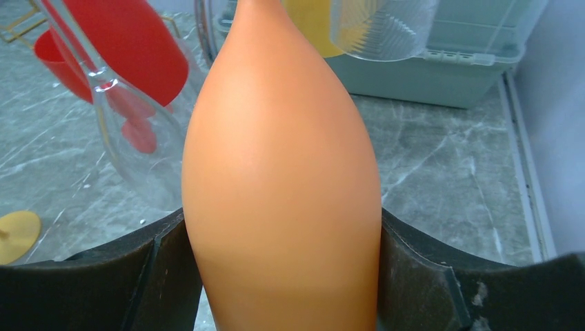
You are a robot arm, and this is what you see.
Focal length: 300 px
Is it more than 10 cm from the camera to the spot at pixel [332, 141]? Write 1 for yes and 0 for no. -> 0
Would you say the spot at pixel [76, 228] lies more than 20 cm from where the camera is? Write 1 for yes and 0 for no. -> 1
Determine whether the spot at pixel [516, 164] is located at a distance greater than 20 cm from the camera. Write 1 for yes and 0 for no. -> 1
Depth estimate for the spot at pixel [525, 196], please. Use centimetres. -> 40.3 cm
Calculate the distance from the spot at pixel [525, 196] to the spot at pixel [332, 141]. Use centimetres. -> 44.1 cm
I want to know how far the spot at pixel [361, 287] is from the camera. Use centimetres. -> 9.3 cm
